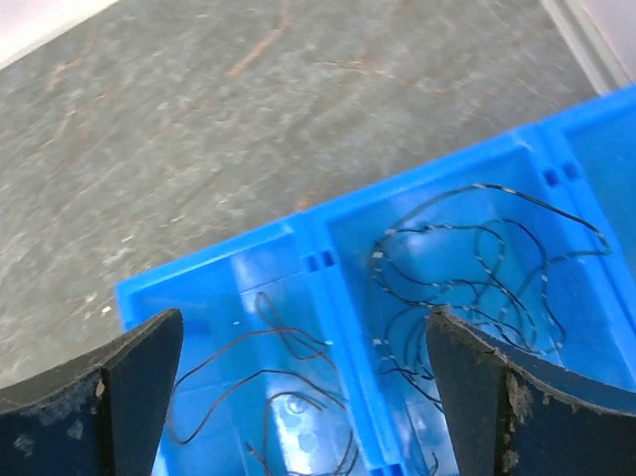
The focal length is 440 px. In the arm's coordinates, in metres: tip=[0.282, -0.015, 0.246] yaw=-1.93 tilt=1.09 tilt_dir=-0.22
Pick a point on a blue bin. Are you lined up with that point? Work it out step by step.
Blue bin: at (304, 260)
Where the gripper would land if lowered vertically: (358, 332)
Offset right in the picture ≈ -0.033 m
Offset up in the picture ≈ 0.048 m
Picture right, in the arm's axes = (cos(yaw), sin(yaw)) = (cos(-1.93), sin(-1.93)) = (-0.352, -0.936)
Picture up, in the arm's axes = (-sin(yaw), cos(yaw)) = (0.936, -0.352)
Move = offset right · picture right + offset up · picture up = -0.033 · (-0.352, -0.936) + 0.048 · (0.936, -0.352) = (0.057, 0.014) m
New position = tip + move = (0.282, -0.015) + (0.057, 0.014) = (0.339, -0.001) m
Distance to move = √(0.057² + 0.014²) = 0.059 m
Lined up (within 0.02 m)? 0.059 ≥ 0.02, so no
